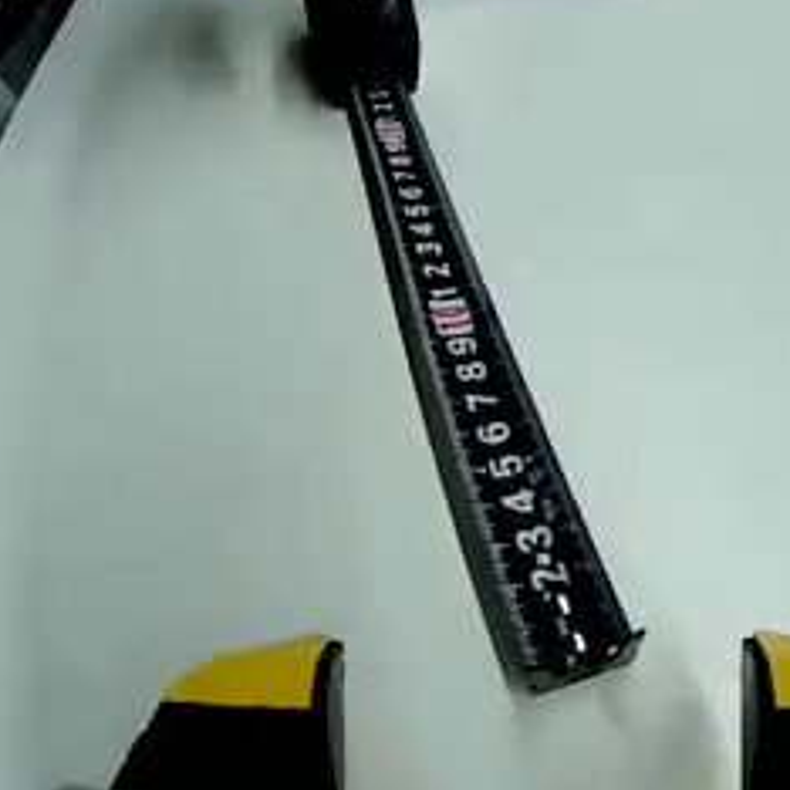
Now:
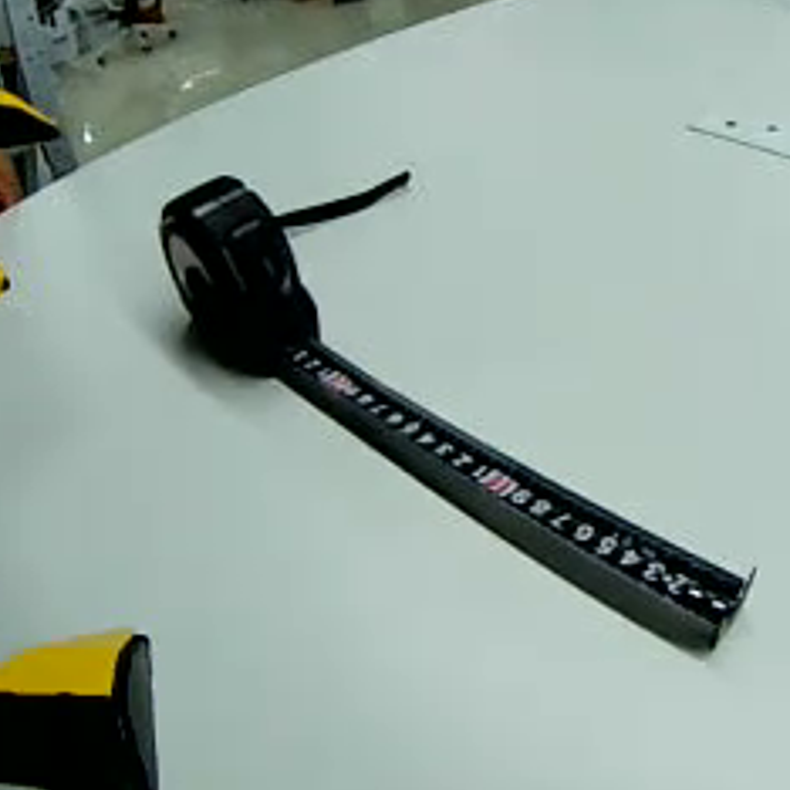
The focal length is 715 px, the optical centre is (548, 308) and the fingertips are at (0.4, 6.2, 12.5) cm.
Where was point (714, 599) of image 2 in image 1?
[576, 631]
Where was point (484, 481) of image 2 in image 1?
[438, 305]
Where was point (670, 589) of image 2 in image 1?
[534, 577]
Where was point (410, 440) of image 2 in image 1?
[403, 222]
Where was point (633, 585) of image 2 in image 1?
[488, 547]
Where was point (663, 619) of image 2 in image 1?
[497, 617]
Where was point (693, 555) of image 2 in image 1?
[595, 551]
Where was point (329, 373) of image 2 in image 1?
[390, 121]
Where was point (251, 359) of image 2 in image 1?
[330, 81]
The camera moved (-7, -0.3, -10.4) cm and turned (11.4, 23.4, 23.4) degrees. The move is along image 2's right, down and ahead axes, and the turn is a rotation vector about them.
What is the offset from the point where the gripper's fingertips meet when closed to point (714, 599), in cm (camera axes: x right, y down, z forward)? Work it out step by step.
Same point in image 1: (576, 631)
Lens distortion: large, but it mostly cancels out here
Corrected for the turn = (576, 631) rotated by (-11.4, -23.4, -23.4) degrees = (449, 852)
Parallax in x = 449 - 714 = -265 px
Pixels from centre = 449 - 548 = -99 px
Depth = (focal length * move right - pixels from centre * move ahead) / parallax = (715 * (-7) - (-99) * (-10.4)) / (-265) = (-5005 - 1029.6) / (-265) = -6034.6 / (-265) = 22.8 cm
Right of the camera ~ 5.7 cm
Down from the camera ~ 10.0 cm
Offset = (right, down, depth) - fingertips = (5.7, 10.0, 22.8) - (0.4, 6.2, 12.5) = (5.3, 3.8, 10.3) cm
Would the fingertips close on that exact spot? no
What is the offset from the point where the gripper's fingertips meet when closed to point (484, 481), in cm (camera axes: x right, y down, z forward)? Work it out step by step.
Same point in image 1: (438, 305)
Lens distortion: small
Corrected for the turn = (438, 305) rotated by (-11.4, -23.4, -23.4) degrees = (142, 579)
Parallax in x = 142 - 484 = -342 px
Pixels from centre = 142 - 548 = -406 px
Depth = (focal length * move right - pixels from centre * move ahead) / parallax = (715 * (-7) - (-406) * (-10.4)) / (-342) = (-5005 - 4222.4) / (-342) = -9227.4 / (-342) = 27.0 cm
Right of the camera ~ -2.5 cm
Down from the camera ~ 6.7 cm
Offset = (right, down, depth) - fingertips = (-2.5, 6.7, 27.0) - (0.4, 6.2, 12.5) = (-2.9, 0.5, 14.5) cm
Would the fingertips close on that exact spot? no
